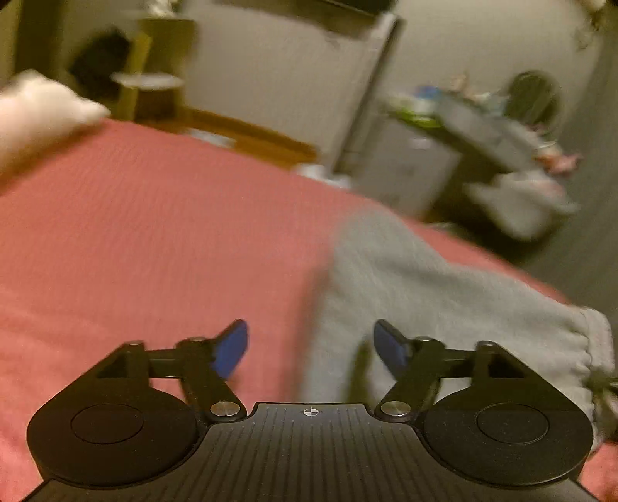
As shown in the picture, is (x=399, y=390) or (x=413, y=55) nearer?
(x=399, y=390)

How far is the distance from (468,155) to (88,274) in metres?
1.58

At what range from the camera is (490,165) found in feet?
4.22

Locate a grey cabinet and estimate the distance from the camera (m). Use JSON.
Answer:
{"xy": [410, 173], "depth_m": 1.380}

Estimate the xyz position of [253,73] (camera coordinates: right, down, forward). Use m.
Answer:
(-0.389, -1.156, 1.531)

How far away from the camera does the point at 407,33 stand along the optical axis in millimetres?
1182

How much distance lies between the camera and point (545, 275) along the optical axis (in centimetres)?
118.8

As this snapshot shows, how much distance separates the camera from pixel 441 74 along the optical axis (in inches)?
50.91

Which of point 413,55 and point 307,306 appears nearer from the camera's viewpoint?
point 307,306

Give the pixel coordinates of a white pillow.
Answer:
(38, 112)

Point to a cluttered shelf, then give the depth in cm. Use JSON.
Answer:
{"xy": [483, 115], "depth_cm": 112.0}

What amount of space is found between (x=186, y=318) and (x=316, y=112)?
1734 millimetres

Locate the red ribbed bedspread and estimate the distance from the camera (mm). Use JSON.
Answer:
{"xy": [134, 238], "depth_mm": 255}

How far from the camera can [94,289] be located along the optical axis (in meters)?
0.20

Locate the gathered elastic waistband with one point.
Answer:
(591,347)

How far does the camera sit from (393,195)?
1474 millimetres

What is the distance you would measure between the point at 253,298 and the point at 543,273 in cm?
162.3

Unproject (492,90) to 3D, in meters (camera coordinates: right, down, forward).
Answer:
(1.079, -0.996, 1.267)

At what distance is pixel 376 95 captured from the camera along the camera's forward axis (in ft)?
4.73

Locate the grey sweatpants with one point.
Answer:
[424, 289]

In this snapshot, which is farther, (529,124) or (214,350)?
(529,124)

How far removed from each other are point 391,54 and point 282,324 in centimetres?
164.7

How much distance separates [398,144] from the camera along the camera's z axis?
4.267ft
